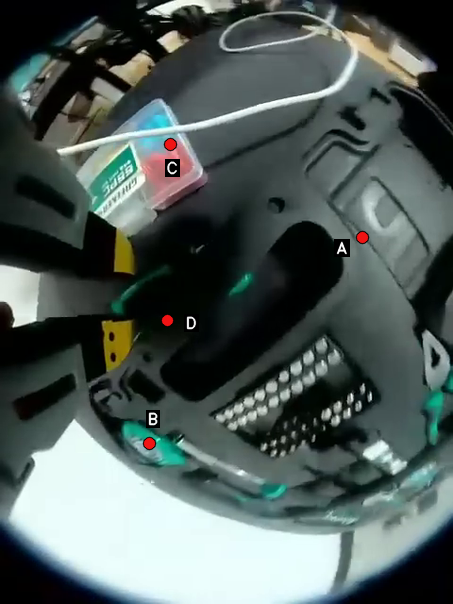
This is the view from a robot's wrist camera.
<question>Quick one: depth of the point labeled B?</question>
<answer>~12.6 cm</answer>
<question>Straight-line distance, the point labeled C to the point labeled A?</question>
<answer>~10.5 cm</answer>
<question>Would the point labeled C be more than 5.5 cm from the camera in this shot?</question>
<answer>yes</answer>
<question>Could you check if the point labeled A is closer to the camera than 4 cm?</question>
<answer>no</answer>
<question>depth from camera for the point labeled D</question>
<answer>~10.0 cm</answer>
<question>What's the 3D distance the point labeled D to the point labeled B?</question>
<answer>~11.7 cm</answer>
